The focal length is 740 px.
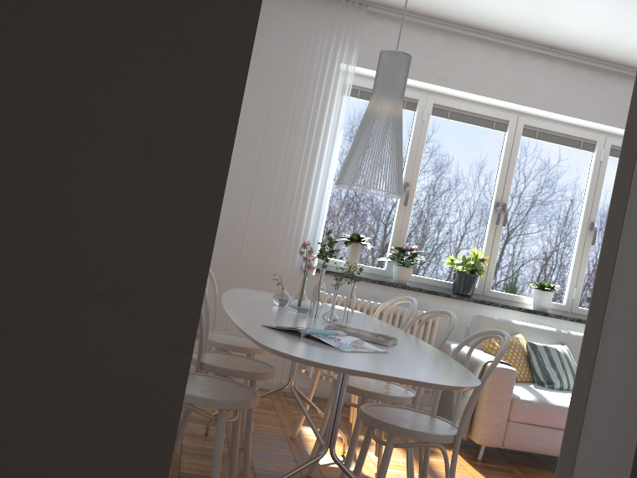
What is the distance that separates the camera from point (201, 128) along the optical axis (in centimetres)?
67

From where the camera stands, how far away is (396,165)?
3184 millimetres

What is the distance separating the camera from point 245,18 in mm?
678

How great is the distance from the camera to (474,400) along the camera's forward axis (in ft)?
9.04

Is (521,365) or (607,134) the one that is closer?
(521,365)

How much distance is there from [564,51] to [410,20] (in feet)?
3.98

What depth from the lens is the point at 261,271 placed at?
533cm

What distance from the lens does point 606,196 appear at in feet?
20.0

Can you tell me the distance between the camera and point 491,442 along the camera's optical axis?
4.52 metres

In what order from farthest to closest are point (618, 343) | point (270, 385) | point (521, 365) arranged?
point (270, 385) > point (521, 365) > point (618, 343)

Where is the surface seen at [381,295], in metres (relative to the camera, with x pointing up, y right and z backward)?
(-0.42, 0.47, -5.56)

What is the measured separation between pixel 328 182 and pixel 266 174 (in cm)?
46

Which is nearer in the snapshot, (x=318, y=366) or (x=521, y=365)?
(x=318, y=366)

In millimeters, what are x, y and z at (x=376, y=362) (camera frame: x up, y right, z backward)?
(-403, 190, -2422)

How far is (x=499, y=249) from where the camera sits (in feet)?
19.6

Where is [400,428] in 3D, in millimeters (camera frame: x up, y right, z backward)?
(-693, 298, -2709)

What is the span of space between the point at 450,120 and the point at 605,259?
5155mm

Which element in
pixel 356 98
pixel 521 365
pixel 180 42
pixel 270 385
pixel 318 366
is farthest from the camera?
pixel 356 98

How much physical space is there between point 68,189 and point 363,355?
195 centimetres

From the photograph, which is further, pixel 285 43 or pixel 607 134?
pixel 607 134

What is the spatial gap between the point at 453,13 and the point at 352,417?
9.60 ft

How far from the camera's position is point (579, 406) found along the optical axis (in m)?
0.86

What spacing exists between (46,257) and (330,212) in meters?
5.11
